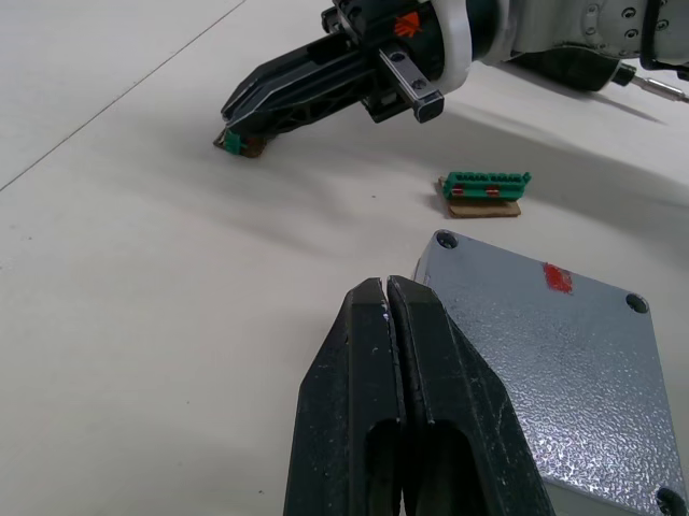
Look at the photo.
From where this photo was taken, how far away is pixel (464,374)?
6.3 cm.

From the viewpoint of this shot, is pixel (404,361) under 16 cm away? Answer yes or no.
Yes.

What distance is pixel (417,493) from the camera at?
6.2 cm.

I need to know which is nearer the camera, pixel (542,309) or pixel (216,148).
Pixel (542,309).

Distance of pixel (245,240) from camera < 15 cm? Answer yes or no.
No.

How far is pixel (404,361) away from pixel (542,309)?
8.9 cm.

How far back from the lens is pixel (424,225)?
23.1 cm.

